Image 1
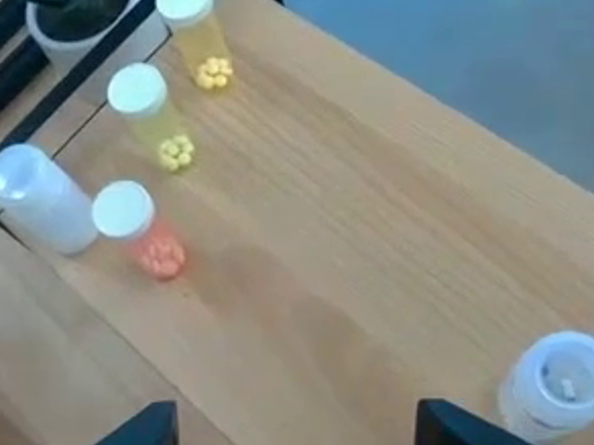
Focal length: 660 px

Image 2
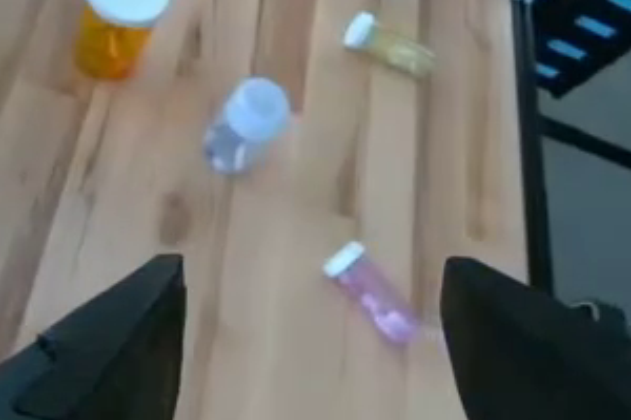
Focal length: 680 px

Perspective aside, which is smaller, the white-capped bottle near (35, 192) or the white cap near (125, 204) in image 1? white cap
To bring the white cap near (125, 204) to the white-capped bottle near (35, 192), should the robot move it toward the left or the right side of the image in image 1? left
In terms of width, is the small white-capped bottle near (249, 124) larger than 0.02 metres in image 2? yes
